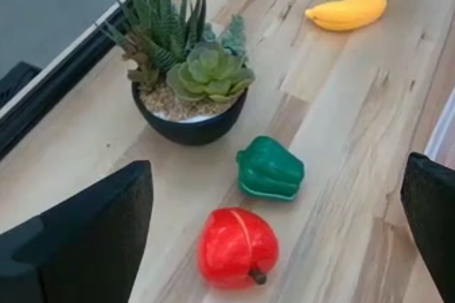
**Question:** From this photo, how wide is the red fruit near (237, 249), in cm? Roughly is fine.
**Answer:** 6

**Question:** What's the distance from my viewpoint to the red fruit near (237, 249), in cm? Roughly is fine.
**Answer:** 30

